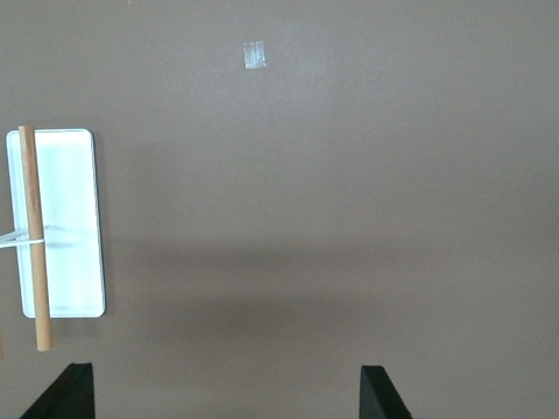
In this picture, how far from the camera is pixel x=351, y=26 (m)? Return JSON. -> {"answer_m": 0.533}
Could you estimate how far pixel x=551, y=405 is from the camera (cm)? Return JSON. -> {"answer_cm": 60.5}
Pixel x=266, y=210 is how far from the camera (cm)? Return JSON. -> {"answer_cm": 56.2}
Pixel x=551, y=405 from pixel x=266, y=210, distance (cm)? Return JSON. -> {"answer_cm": 45.2}
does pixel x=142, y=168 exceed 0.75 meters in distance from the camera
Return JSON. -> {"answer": false}
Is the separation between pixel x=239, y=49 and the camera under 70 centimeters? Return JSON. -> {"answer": true}
